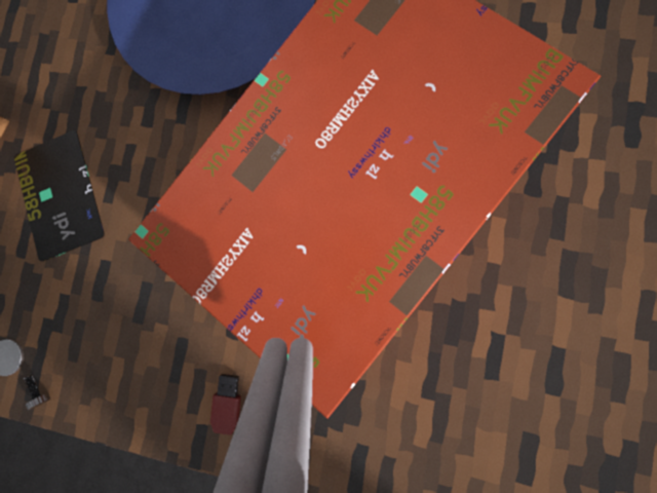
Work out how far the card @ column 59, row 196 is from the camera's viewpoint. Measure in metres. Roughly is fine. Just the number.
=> 0.22
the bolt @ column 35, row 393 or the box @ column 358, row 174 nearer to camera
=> box
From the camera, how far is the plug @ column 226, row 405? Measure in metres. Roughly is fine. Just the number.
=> 0.19
